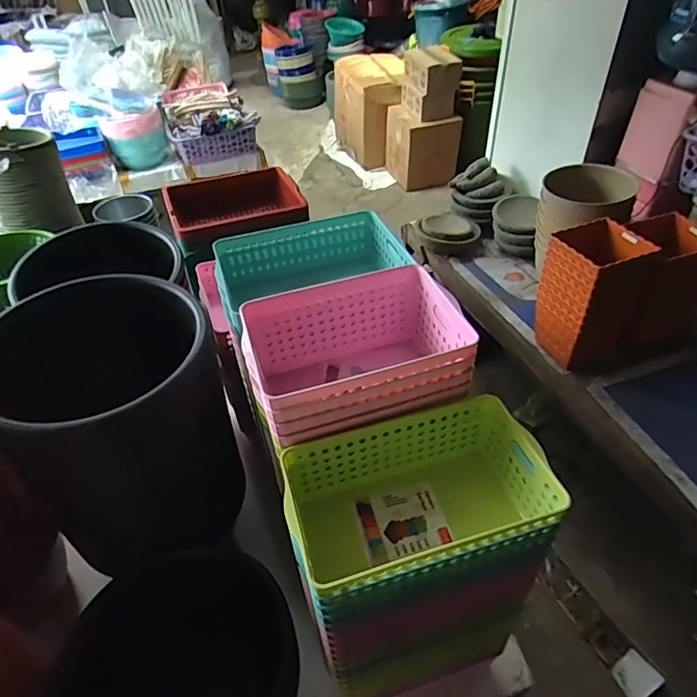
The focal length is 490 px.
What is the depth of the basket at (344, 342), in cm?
65.4
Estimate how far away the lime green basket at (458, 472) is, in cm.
57.7
